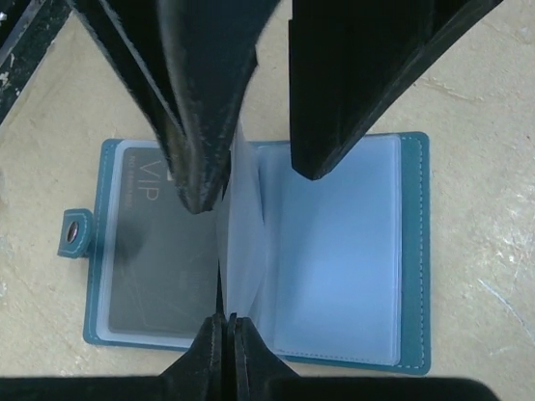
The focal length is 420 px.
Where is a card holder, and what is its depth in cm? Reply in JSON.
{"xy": [320, 288], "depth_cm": 18.6}
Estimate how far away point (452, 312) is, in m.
0.188
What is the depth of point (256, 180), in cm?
18.8
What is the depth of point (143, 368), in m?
0.203
